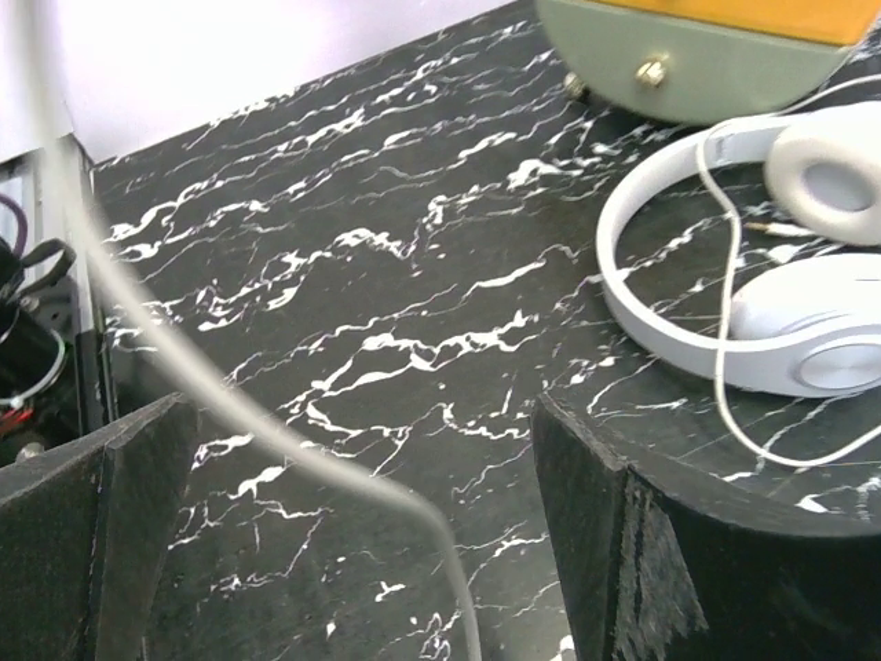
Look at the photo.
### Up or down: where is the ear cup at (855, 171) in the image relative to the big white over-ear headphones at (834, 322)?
up

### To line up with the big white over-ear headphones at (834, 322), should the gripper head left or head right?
right

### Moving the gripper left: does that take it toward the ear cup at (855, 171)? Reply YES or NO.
NO

